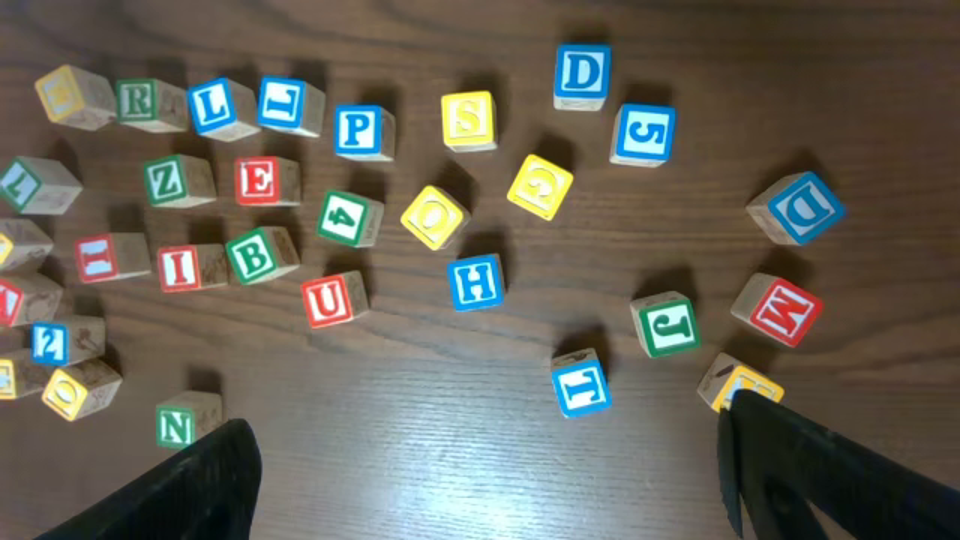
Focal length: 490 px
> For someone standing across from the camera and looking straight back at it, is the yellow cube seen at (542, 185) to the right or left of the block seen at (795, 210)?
right
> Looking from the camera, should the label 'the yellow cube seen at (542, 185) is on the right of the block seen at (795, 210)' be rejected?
yes
